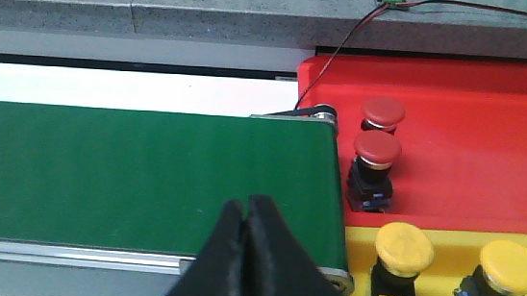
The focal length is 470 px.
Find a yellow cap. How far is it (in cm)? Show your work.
Pixel: (514, 271)
Edge pixels: (503, 239), (522, 295)
Size in pixels = sqrt((522 - 503)^2 + (295 - 239)^2) = 59 px
Physical size: about 3.6 cm
Distance = focal length * physical size / size in pixels = 470 * 3.6 / 59 = 28.7 cm
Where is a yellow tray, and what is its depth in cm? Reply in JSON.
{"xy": [456, 247], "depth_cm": 37.1}
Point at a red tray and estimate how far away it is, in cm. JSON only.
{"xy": [473, 169], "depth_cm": 47.5}
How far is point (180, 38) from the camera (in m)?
0.57
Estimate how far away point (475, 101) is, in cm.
56.2
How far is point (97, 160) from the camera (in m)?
0.38
